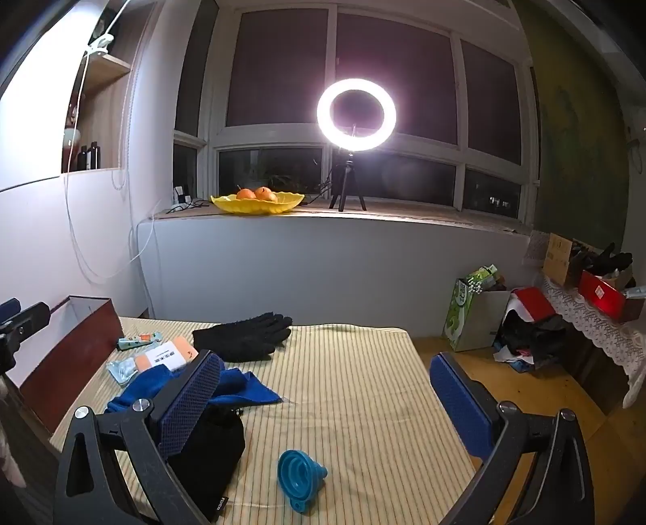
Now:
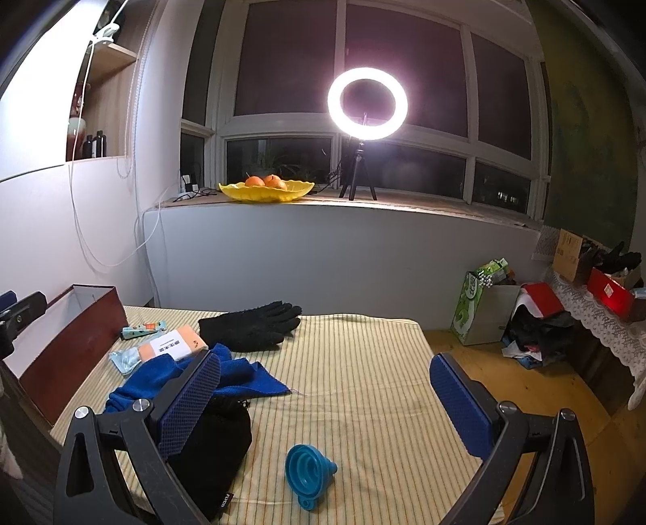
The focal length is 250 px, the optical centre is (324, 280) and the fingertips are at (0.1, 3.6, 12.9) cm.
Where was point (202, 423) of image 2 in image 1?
[199, 428]
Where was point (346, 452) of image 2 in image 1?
[336, 457]
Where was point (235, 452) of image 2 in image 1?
[229, 458]
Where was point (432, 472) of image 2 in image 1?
[421, 476]
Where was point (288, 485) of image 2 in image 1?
[280, 488]
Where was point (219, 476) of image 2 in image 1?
[214, 483]
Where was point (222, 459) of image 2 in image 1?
[217, 466]
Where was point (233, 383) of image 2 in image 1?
[226, 393]
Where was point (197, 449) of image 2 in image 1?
[194, 455]
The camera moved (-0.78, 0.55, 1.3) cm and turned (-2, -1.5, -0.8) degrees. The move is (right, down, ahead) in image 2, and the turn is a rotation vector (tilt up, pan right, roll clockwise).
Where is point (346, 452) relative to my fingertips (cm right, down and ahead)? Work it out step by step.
Match in image 1: (336, 457)
Lens distortion: too large to triangulate
Depth by eye ~ 24.3 cm
Right of the camera ~ 2.6 cm
Down from the camera ~ 20.3 cm
Offset = (right, down, depth) - fingertips = (2.6, 20.3, 24.3) - (0.1, 3.6, 12.9) = (2.5, 16.7, 11.4) cm
If I closed now, would that point be between the fingertips? no
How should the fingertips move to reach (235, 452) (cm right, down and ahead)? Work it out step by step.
Match in image 1: (229, 458)
Lens distortion: too large to triangulate
Depth by eye ~ 21.2 cm
Right of the camera ~ -9.8 cm
Down from the camera ~ 18.8 cm
Offset = (right, down, depth) - fingertips = (-9.8, 18.8, 21.2) - (0.1, 3.6, 12.9) = (-9.9, 15.2, 8.3) cm
If I closed now, would that point be between the fingertips? no
